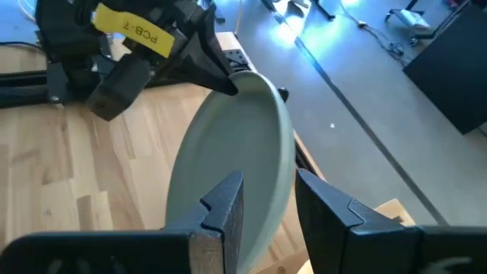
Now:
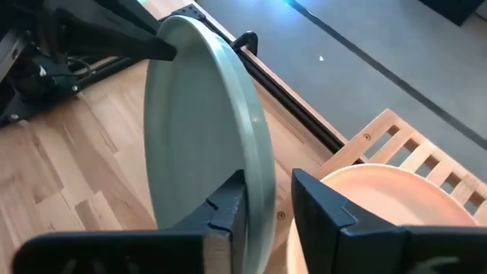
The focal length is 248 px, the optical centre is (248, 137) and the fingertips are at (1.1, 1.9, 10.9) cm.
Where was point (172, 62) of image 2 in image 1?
[230, 98]
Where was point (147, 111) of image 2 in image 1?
[190, 130]
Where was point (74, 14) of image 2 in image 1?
[191, 56]
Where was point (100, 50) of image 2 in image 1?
[188, 79]
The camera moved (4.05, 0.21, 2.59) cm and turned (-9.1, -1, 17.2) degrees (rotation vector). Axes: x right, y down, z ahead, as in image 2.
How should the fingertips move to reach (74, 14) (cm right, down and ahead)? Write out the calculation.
In image 1: (191, 56)
Lens distortion: small
With the camera's turn undone = (191, 56) rotated by (9.1, 1, -17.2) degrees = (163, 32)
Parallax in x = 163 − 74 = 89 px
Pixels from centre = 163 − 248 = -85 px
Depth = (focal length × move right − pixels from centre × move ahead) / parallax = (248 × 4.05 − (-85) × 2.59) / 89 = (1004.4 − (-220.15)) / 89 = 1224.55 / 89 = 13.8 cm
Right of the camera = (x − centre x) × depth / focal length = (74 − 248) × 13.8 / 248 = -9.7 cm
Down from the camera = (y − centre y) × depth / focal length = (14 − 137) × 13.8 / 248 = -6.8 cm
Offset = (right, down, depth) − fingertips = (-9.7, -6.8, 13.8) − (1.1, 1.9, 10.9) = (-10.8, -8.7, 2.9) cm
Is that point where the fingertips would close? no
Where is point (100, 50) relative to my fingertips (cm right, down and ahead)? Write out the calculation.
In image 1: (188, 79)
Lens distortion: small
With the camera's turn undone = (188, 79) rotated by (9.1, 1, -17.2) degrees = (169, 58)
Parallax in x = 169 − 100 = 69 px
Pixels from centre = 169 − 248 = -79 px
Depth = (focal length × move right − pixels from centre × move ahead) / parallax = (248 × 4.05 − (-79) × 2.59) / 69 = (1004.4 − (-204.61)) / 69 = 1209.01 / 69 = 17.5 cm
Right of the camera ≈ -10.6 cm
Down from the camera ≈ -6.2 cm
Offset = (right, down, depth) − fingertips = (-10.6, -6.2, 17.5) − (1.1, 1.9, 10.9) = (-11.7, -8.1, 6.6) cm
Is that point where the fingertips would close? no
